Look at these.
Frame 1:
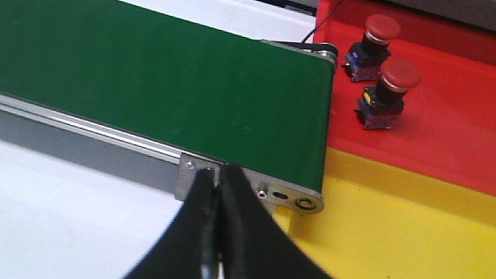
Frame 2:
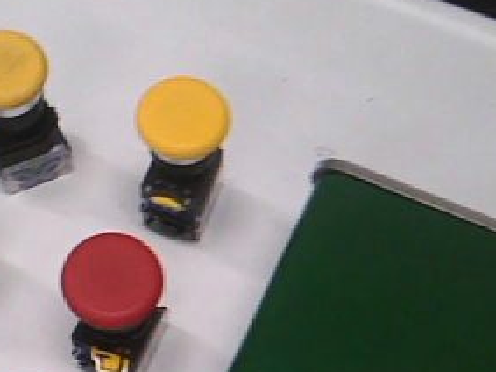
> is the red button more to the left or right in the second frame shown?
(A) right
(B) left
(B)
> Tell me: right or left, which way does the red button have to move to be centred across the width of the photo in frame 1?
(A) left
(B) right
(A)
